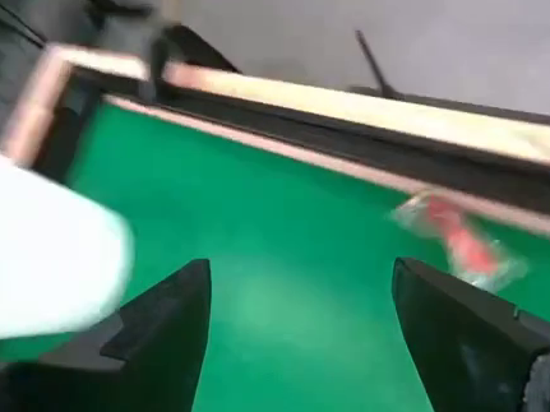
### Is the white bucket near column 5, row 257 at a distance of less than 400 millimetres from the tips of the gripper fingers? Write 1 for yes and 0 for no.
1

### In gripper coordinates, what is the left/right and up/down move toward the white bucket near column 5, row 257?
left: 192 millimetres / down: 77 millimetres

